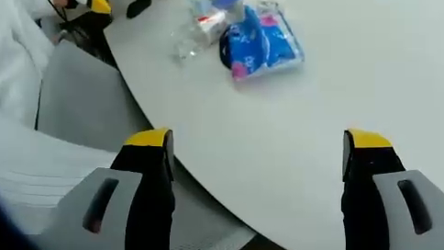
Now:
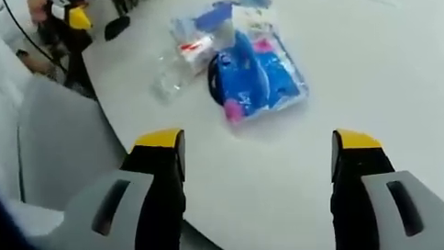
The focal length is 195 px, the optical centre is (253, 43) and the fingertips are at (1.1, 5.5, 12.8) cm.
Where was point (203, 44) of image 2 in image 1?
[217, 17]
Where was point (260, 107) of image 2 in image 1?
[260, 65]
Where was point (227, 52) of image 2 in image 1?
[238, 25]
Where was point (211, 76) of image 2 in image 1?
[222, 45]
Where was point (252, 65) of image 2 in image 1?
[257, 34]
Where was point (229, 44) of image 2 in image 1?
[240, 19]
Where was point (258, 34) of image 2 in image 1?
[265, 11]
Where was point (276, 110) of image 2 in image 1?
[274, 68]
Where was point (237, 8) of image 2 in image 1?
out of view
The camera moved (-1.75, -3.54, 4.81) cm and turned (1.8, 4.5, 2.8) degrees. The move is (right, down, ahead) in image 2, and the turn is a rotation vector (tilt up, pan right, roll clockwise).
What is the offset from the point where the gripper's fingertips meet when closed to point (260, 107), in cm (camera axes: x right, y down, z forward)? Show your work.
In image 1: (260, 65)
Lens distortion: small
With the camera's turn undone = (260, 65) rotated by (-1.8, -4.5, -2.8) degrees = (246, 71)
Shift in y = 71 − 107 = -36 px
Pixels from centre = 71 − 43 = 28 px
Depth = (focal length × move down − pixels from centre × move ahead) / shift = (195 × (-3.54) − 28 × 4.81) / (-36) = (-690.3 − 134.68) / (-36) = -824.98 / (-36) = 22.9 cm
Right of the camera ≈ 0.8 cm
Down from the camera ≈ 7.7 cm
Offset = (right, down, depth) − fingertips = (0.8, 7.7, 22.9) − (1.1, 5.5, 12.8) = (-0.3, 2.2, 10.1) cm
Between the fingers? no
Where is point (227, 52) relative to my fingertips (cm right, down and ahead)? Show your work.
In image 1: (238, 25)
Lens distortion: small
With the camera's turn undone = (238, 25) rotated by (-1.8, -4.5, -2.8) degrees = (222, 32)
Shift in y = 32 − 52 = -20 px
Pixels from centre = 32 − 43 = -11 px
Depth = (focal length × move down − pixels from centre × move ahead) / shift = (195 × (-3.54) − (-11) × 4.81) / (-20) = (-690.3 − (-52.91)) / (-20) = -637.39 / (-20) = 31.9 cm
Right of the camera = (x − centre x) × depth / focal length = (227 − 253) × 31.9 / 195 = -4.3 cm
Down from the camera = (y − centre y) × depth / focal length = (52 − 43) × 31.9 / 195 = 1.5 cm
Offset = (right, down, depth) − fingertips = (-4.3, 1.5, 31.9) − (1.1, 5.5, 12.8) = (-5.4, -4.0, 19.1) cm
Between the fingers? no
